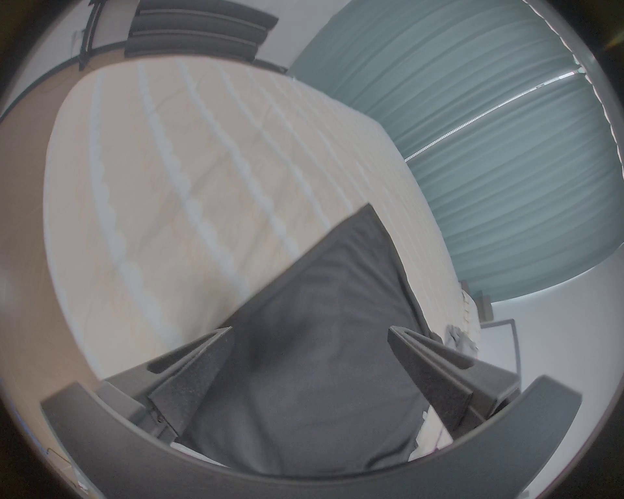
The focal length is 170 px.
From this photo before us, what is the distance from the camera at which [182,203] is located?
0.440 ft

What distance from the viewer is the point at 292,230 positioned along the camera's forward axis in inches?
8.31

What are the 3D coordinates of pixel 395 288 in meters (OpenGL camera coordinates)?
(0.170, -0.079, -0.315)

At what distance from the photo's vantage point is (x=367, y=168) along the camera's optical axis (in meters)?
0.44

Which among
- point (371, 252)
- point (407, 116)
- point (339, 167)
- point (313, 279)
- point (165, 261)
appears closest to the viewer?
point (165, 261)

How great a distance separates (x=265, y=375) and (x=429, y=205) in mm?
1639

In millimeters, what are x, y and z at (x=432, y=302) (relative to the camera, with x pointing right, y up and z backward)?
(402, -177, -475)

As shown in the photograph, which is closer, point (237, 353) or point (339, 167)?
point (237, 353)

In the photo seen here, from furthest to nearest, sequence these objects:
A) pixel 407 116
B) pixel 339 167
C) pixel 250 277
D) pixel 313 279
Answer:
pixel 407 116, pixel 339 167, pixel 313 279, pixel 250 277

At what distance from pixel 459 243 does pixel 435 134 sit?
973 millimetres

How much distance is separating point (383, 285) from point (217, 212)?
28.5 centimetres

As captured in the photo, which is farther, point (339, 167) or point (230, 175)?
point (339, 167)

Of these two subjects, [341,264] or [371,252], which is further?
[371,252]

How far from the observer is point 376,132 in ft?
2.60

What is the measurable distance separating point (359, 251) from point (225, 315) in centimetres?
21.3

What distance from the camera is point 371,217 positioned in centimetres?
32.6

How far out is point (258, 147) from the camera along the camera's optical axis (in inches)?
8.44

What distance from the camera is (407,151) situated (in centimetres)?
118.2

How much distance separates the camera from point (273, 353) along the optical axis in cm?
14.4

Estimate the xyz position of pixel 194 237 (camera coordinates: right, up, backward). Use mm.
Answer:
(-107, 11, -136)

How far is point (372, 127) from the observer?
79.7 centimetres

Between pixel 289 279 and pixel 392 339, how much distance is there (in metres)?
0.12

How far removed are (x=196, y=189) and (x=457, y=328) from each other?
925 millimetres
